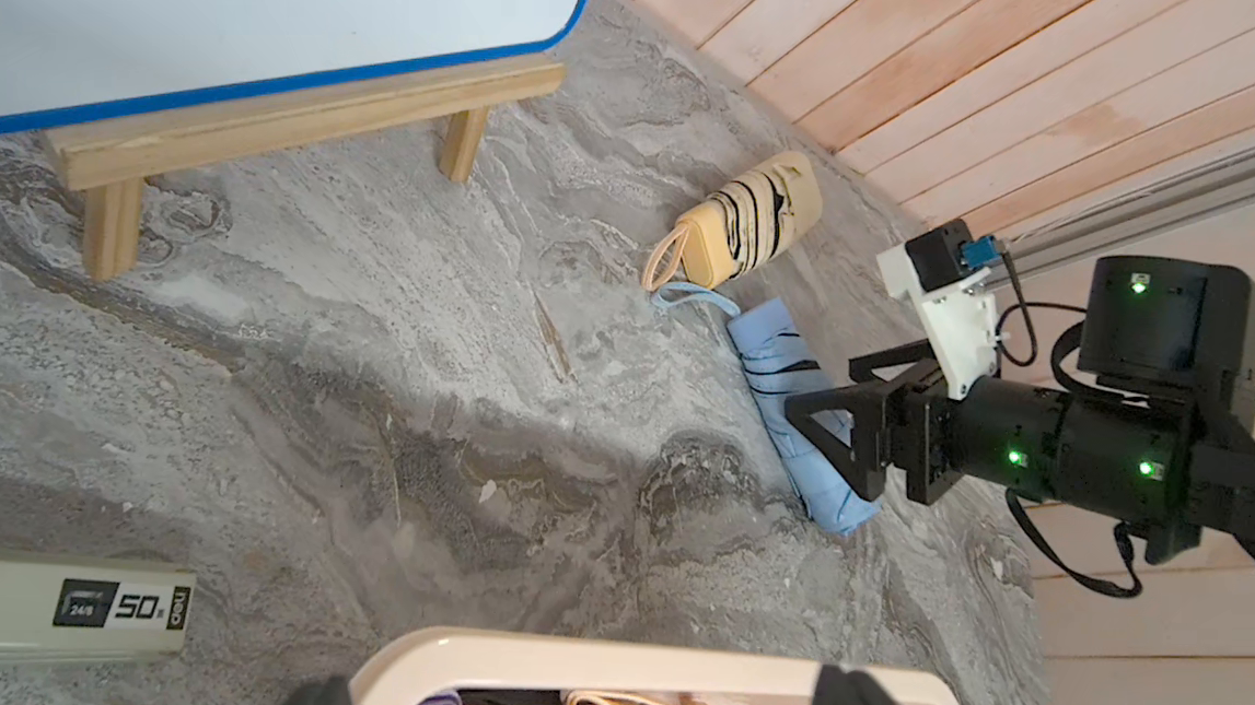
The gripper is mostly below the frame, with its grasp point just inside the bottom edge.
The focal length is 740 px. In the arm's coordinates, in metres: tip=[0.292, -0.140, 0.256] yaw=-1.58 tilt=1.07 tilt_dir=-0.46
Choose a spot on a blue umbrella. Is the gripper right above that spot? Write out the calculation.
Blue umbrella: pixel (780, 368)
Going straight down, the gripper lands at: (172, 674)
Error right in the picture: about 0.335 m
Error up in the picture: about 0.171 m
Picture right, in the arm's axes = (cos(yaw), sin(yaw)) = (cos(-1.58), sin(-1.58)) = (-0.009, -1.000)
Picture up, in the arm's axes = (-sin(yaw), cos(yaw)) = (1.000, -0.009)
Move = error right * picture right + error up * picture up = 0.335 * (-0.009, -1.000) + 0.171 * (1.000, -0.009) = (0.168, -0.337) m
New position = tip + move = (0.292, -0.140) + (0.168, -0.337) = (0.460, -0.477) m
Distance to move = sqrt(0.168^2 + (-0.337)^2) = 0.377 m
Lined up (within 0.02 m)? 0.377 >= 0.02, so no
